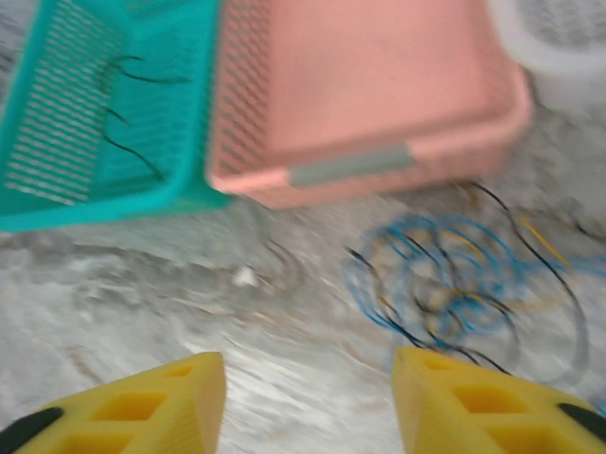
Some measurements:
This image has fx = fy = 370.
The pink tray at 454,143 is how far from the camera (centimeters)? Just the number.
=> 20.8
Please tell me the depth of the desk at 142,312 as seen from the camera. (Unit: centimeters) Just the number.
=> 36.8
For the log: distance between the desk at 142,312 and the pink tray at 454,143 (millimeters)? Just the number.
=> 323
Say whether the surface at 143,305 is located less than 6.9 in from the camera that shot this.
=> No.
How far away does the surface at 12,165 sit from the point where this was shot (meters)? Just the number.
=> 0.374
